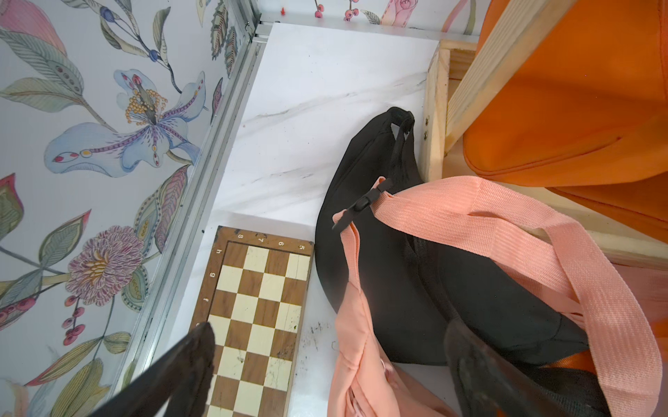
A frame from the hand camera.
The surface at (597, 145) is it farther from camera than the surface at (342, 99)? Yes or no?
no

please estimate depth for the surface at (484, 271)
In camera coordinates, the surface at (484, 271) has a depth of 20.3 cm.

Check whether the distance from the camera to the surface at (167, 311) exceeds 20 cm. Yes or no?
yes

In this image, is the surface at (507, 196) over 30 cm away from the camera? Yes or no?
no

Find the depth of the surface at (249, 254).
The camera is separated from the surface at (249, 254) by 27.4 cm.

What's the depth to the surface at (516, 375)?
As far as I can tell, the surface at (516, 375) is 6.6 cm from the camera.

